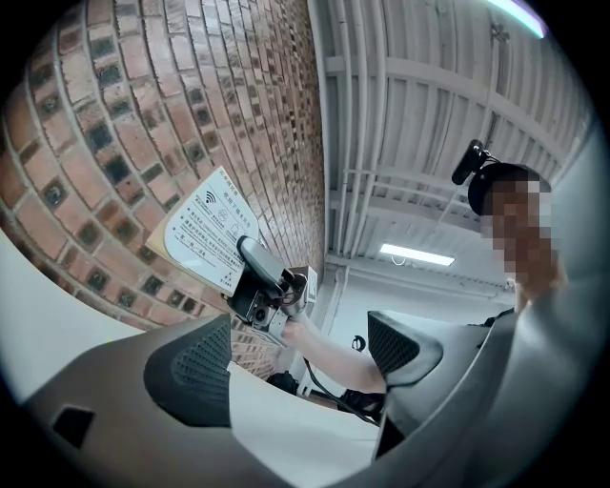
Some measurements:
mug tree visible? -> no
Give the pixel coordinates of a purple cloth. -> I can't spot any purple cloth.
